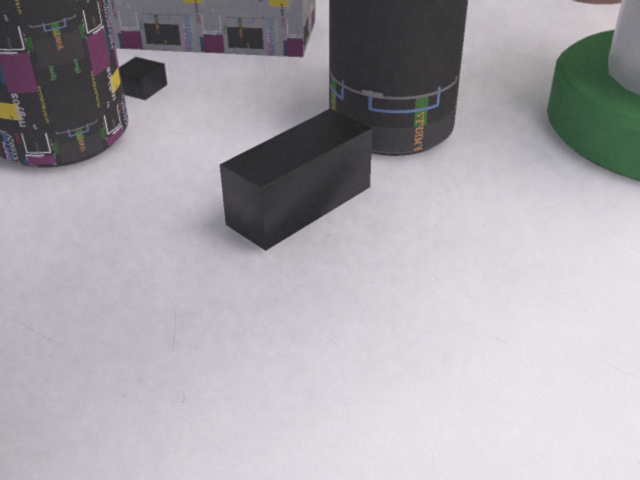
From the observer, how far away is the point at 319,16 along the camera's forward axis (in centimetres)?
60.6

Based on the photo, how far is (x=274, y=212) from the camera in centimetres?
37.4

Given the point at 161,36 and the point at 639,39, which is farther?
the point at 161,36

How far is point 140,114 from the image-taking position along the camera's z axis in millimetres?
489

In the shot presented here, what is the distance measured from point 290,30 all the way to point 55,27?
186 millimetres

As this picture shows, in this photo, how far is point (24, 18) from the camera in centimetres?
38.5

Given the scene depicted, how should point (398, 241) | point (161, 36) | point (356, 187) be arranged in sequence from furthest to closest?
point (161, 36), point (356, 187), point (398, 241)

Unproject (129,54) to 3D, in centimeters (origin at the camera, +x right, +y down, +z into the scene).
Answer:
(-13.3, -13.0, 55.7)

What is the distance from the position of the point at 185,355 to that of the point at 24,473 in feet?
0.250

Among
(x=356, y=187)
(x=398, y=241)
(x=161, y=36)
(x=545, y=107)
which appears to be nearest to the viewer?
(x=398, y=241)

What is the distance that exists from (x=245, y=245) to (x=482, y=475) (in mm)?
162

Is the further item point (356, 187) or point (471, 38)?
point (471, 38)

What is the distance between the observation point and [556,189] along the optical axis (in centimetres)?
42.2

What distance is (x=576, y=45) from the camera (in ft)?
1.575

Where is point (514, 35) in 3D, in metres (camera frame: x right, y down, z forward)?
(0.141, -0.148, 0.576)

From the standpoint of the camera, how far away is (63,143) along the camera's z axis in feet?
1.409

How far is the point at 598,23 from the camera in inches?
23.28

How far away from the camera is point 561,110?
17.72 inches

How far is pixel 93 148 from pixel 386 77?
166mm

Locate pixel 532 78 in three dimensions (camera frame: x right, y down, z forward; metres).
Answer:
(0.140, -0.106, 0.523)

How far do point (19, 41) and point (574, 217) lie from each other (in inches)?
11.41

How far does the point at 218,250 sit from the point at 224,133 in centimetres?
11.0
